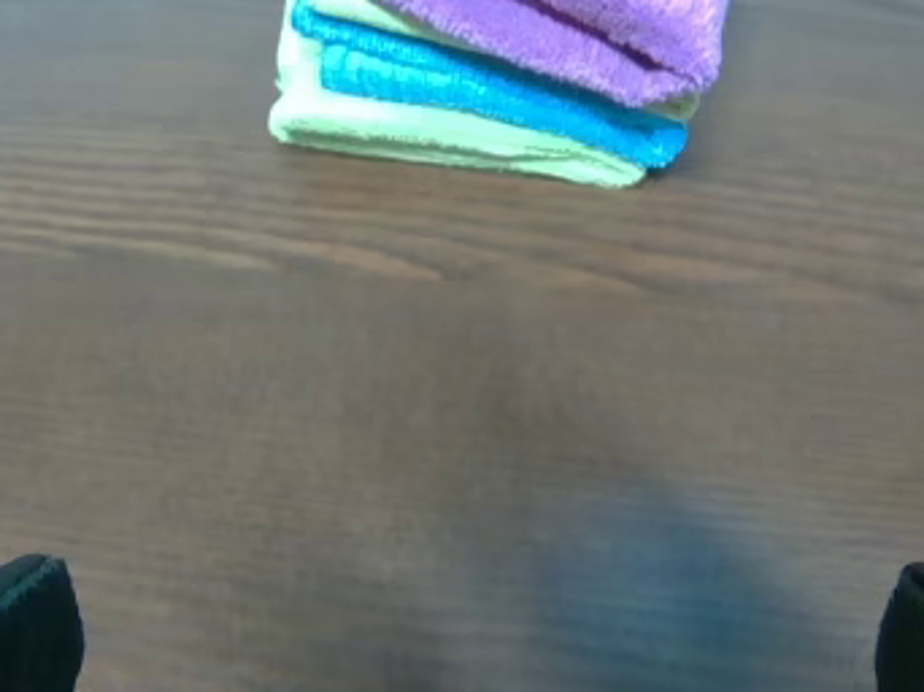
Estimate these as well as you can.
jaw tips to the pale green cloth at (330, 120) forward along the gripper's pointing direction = 27 cm
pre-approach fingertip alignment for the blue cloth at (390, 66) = Left by 3 cm, up by 0 cm
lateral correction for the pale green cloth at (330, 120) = Left
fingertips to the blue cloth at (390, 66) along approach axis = 27 cm
